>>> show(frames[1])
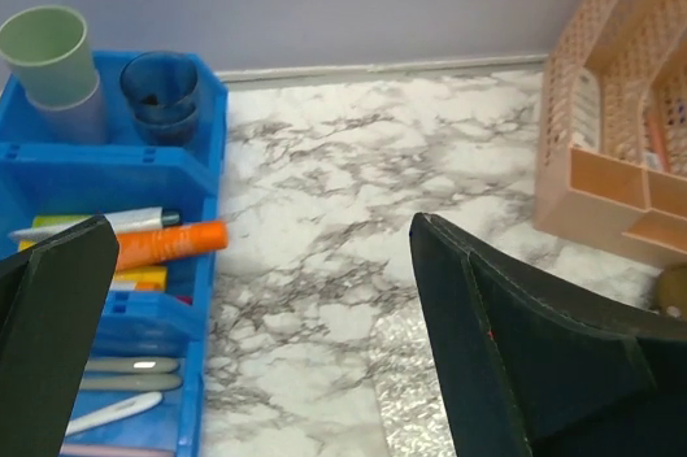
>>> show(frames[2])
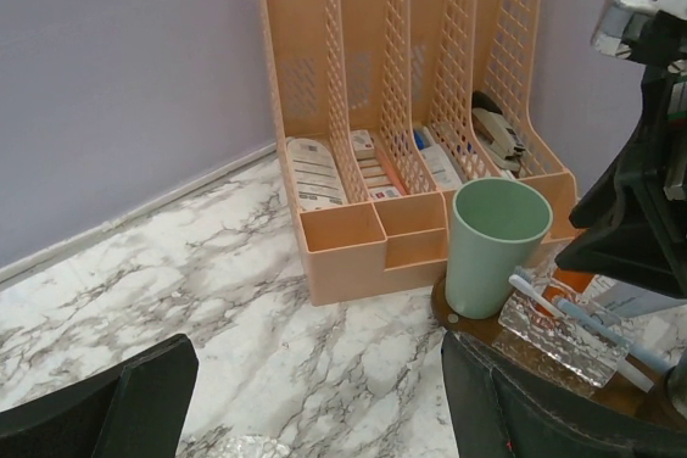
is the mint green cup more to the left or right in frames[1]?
left
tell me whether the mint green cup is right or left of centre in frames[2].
right
